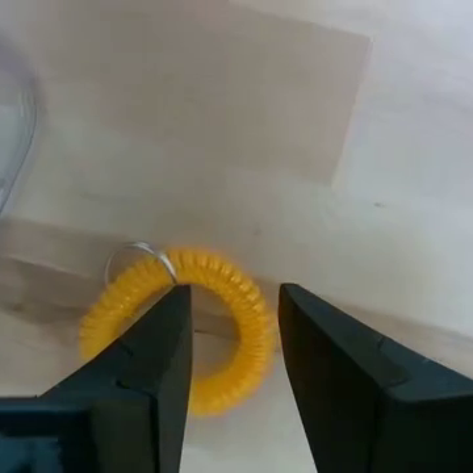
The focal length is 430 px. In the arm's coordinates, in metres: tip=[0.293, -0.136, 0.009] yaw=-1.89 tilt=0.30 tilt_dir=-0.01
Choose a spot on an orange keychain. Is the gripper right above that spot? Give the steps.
Orange keychain: pixel (250, 321)
Going straight down, the gripper lands at: (243, 293)
Error right in the picture ≈ 0.003 m
Error up in the picture ≈ -0.008 m
Picture right, in the arm's axes = (cos(yaw), sin(yaw)) = (cos(-1.89), sin(-1.89)) = (-0.314, -0.949)
Picture up, in the arm's axes = (-sin(yaw), cos(yaw)) = (0.949, -0.314)
Move = error right × picture right + error up × picture up = 0.003 × (-0.314, -0.949) + (-0.008) × (0.949, -0.314) = (-0.009, 0.000) m
Target = tip + move = (0.293, -0.136) + (-0.009, 0.000) = (0.284, -0.136) m
Length of the move = √((-0.009)² + 0.000²) = 0.009 m
Lined up (within 0.02 m)? 0.009 < 0.02, so yes
